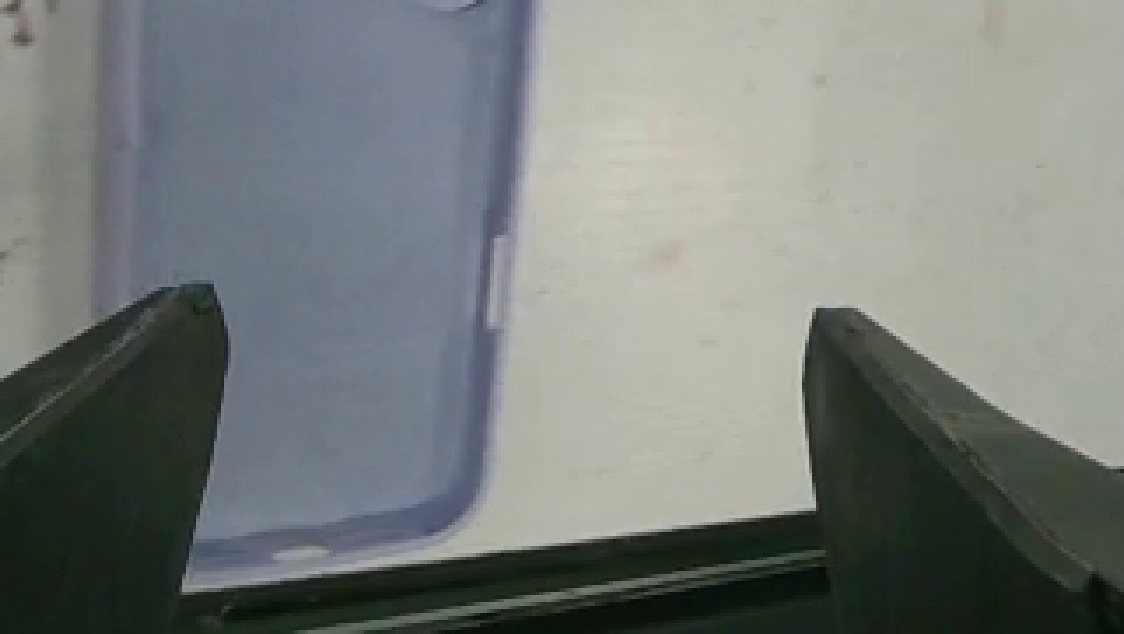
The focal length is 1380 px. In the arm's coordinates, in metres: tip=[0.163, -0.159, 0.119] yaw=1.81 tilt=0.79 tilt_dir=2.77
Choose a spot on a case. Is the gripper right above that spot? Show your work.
Case: pixel (323, 162)
Spot straight below the gripper: (219, 130)
Gap right in the picture ≈ 0.019 m
Gap up in the picture ≈ -0.008 m
Picture right, in the arm's axes = (cos(yaw), sin(yaw)) = (cos(1.81), sin(1.81)) = (-0.237, 0.972)
Picture up, in the arm's axes = (-sin(yaw), cos(yaw)) = (-0.972, -0.237)
Move = gap right × picture right + gap up × picture up = 0.019 × (-0.237, 0.972) + (-0.008) × (-0.972, -0.237) = (0.003, 0.020) m
Goal = tip + move = (0.163, -0.159) + (0.003, 0.020) = (0.166, -0.139) m
Length of the move = √(0.003² + 0.020²) = 0.02022 m
Lined up (within 0.02 m)? 0.02022 ≥ 0.02, so no
